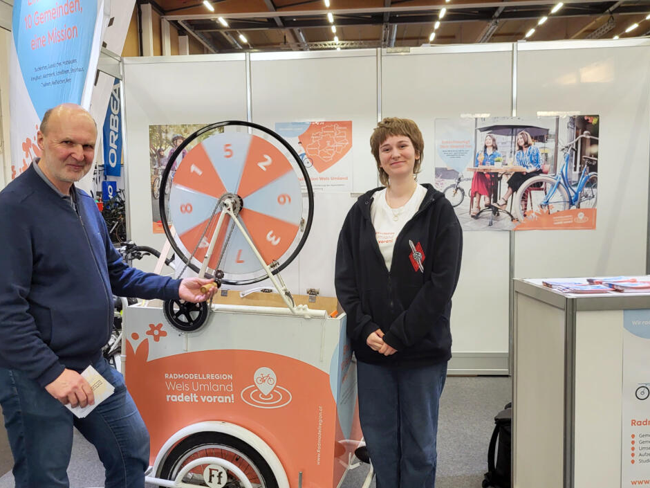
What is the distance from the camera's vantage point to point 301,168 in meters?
1.67

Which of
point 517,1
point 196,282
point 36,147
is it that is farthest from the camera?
point 517,1

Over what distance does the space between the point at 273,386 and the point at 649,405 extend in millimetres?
1272

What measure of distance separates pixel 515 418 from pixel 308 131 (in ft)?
7.68

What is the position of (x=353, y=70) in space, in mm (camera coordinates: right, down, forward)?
(209, -1256, 3357)

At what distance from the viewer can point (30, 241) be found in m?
1.23

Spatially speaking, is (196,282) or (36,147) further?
(36,147)

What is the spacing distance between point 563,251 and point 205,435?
2837mm

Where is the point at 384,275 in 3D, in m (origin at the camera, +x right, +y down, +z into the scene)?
(0.20, 0.11, 1.57)

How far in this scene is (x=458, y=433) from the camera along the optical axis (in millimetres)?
2658

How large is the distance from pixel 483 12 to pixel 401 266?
6.80m

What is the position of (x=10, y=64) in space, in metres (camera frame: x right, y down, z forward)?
(-1.51, -0.86, 2.20)

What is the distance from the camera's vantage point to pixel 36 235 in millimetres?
1251

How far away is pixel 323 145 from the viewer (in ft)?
11.2

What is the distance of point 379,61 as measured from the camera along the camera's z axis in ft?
11.0

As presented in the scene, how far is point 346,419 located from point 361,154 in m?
2.10

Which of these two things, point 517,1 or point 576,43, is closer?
point 576,43

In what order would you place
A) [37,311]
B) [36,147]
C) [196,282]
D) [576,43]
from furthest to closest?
[576,43] > [36,147] > [196,282] > [37,311]

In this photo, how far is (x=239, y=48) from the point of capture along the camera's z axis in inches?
354

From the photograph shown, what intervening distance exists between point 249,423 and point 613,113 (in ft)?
10.6

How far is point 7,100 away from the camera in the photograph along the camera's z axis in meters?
6.61

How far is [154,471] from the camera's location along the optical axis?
5.88ft

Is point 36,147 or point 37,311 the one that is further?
point 36,147
